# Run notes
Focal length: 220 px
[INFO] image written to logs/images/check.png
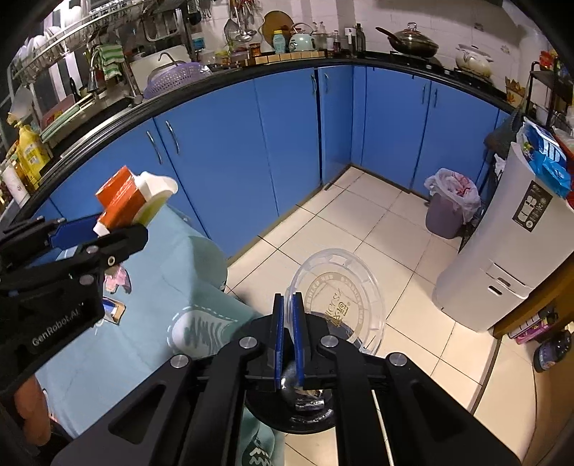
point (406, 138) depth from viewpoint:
39.2 inches
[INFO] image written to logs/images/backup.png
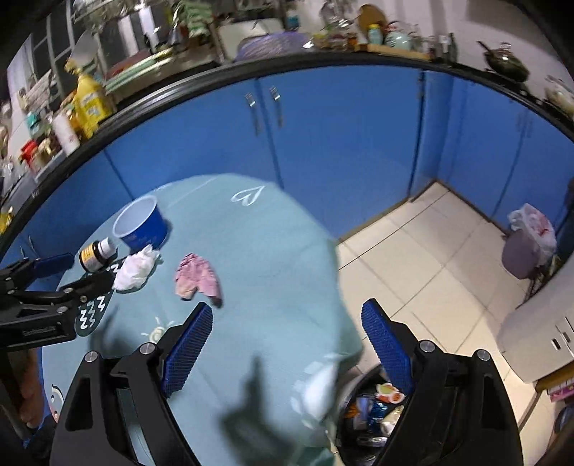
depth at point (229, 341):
7.1 inches
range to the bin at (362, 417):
14.1 inches
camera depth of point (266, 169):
22.5 inches
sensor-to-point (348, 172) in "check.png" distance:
56.1 inches
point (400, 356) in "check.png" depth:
2.6 inches
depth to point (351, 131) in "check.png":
48.1 inches
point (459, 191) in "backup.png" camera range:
40.5 inches
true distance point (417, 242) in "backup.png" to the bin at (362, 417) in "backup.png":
32.5 inches
